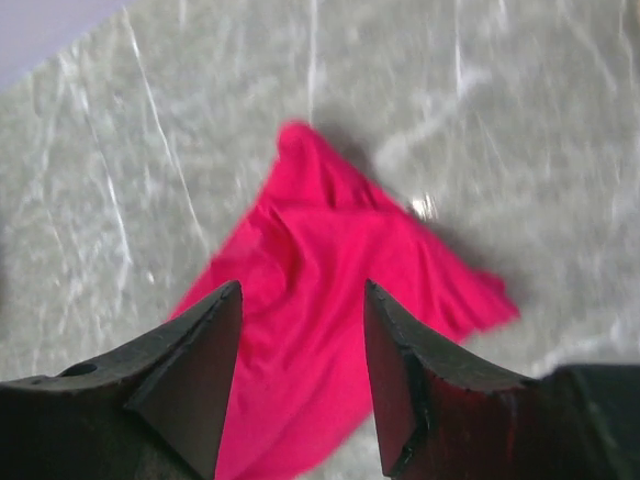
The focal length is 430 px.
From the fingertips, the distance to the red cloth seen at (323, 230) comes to 7.4 in.
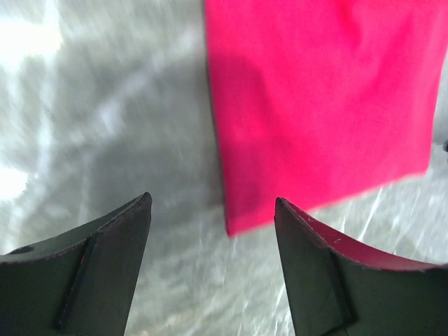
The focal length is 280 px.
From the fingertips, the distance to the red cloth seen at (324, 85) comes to 4.3 in.
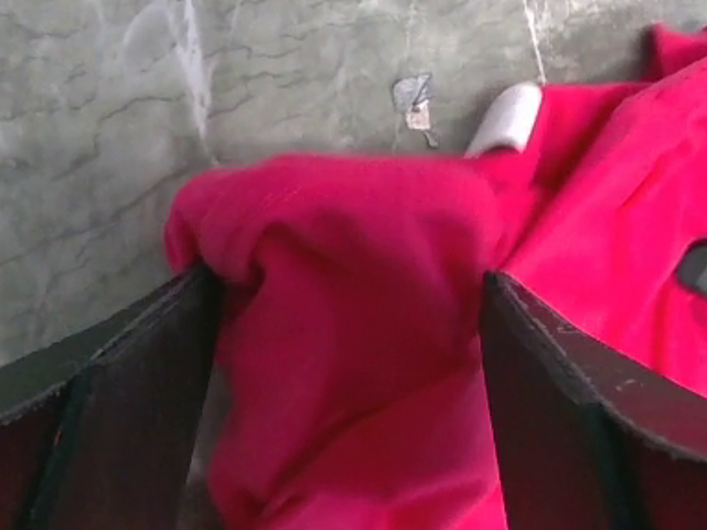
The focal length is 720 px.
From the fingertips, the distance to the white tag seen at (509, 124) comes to 2.5 in.
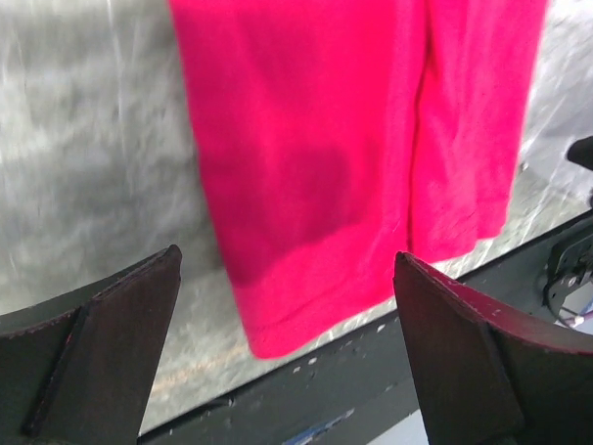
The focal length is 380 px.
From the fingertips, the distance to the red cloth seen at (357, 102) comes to 2.9 in.
